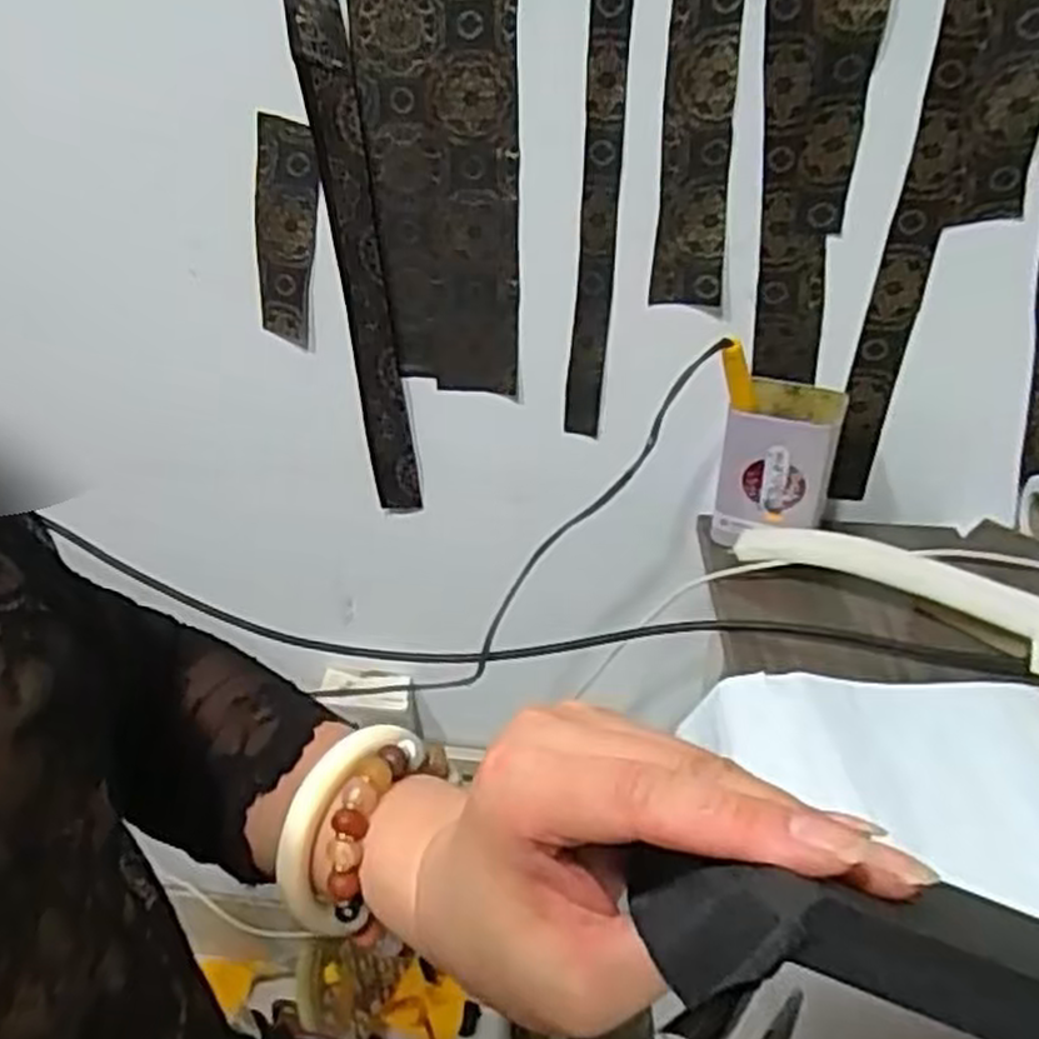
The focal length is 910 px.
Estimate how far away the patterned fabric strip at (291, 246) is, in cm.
69.4
